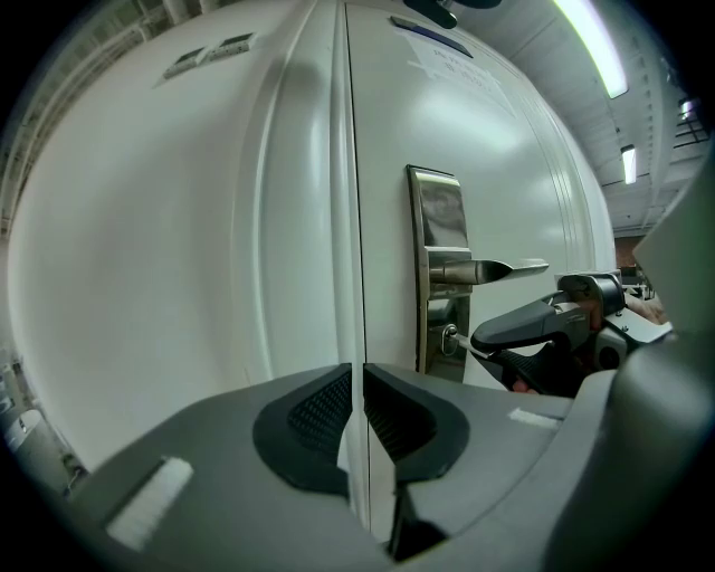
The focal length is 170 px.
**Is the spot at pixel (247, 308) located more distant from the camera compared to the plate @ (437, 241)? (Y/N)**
N.

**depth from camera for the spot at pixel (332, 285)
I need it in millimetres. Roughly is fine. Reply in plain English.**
From where the picture was taken, the spot at pixel (332, 285) is about 145 mm away.

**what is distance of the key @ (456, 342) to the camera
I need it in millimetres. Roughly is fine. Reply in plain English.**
From where the picture was taken, the key @ (456, 342) is about 176 mm away.

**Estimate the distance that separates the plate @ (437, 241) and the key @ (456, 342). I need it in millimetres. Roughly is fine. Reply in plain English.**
The plate @ (437, 241) and the key @ (456, 342) sit about 118 mm from each other.

